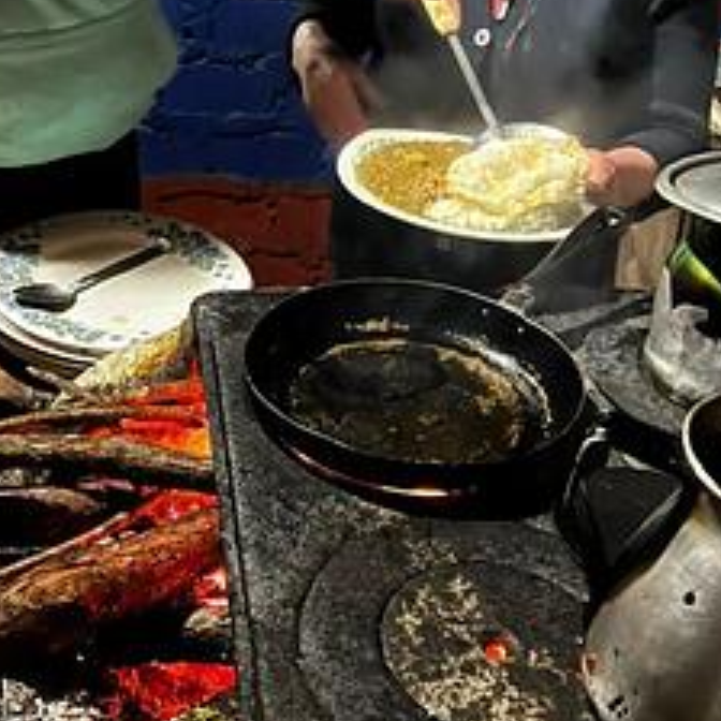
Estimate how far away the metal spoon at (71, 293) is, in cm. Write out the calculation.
Edge pixels: (14, 300), (169, 248)
Physical size parallel to the image plane ≈ 28.6 cm
Size in pixels = √((169 − 14)² + (300 − 248)²) = 163 px
Focal length ≈ 1180 px
Depth = focal length × physical size ÷ size in pixels = 1180 × 28.6 ÷ 163 = 207.0 cm
